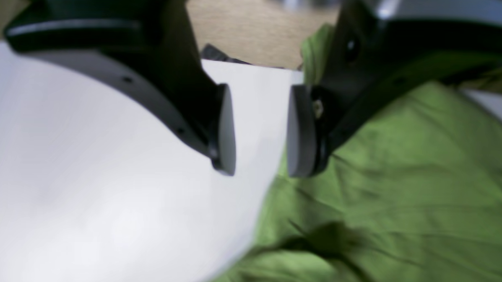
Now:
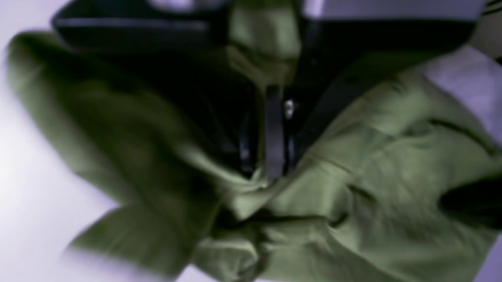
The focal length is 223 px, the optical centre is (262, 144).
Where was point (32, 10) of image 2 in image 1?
[188, 168]
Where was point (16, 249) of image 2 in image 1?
out of view
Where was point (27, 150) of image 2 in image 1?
[194, 281]
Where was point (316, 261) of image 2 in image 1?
out of view
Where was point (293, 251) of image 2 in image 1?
out of view
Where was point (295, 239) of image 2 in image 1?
out of view
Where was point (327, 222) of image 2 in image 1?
out of view
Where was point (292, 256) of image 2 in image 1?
out of view
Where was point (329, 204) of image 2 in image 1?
out of view
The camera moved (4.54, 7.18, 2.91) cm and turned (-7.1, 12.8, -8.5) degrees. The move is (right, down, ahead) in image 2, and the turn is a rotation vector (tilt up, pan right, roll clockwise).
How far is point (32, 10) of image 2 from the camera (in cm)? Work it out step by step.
Match in image 1: (188, 168)
Lens distortion: too large to triangulate
Estimated depth ≈ 13.8 cm
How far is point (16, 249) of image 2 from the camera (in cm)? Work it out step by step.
Match in image 1: out of view, so can't triangulate
Estimated depth ≈ 15.4 cm
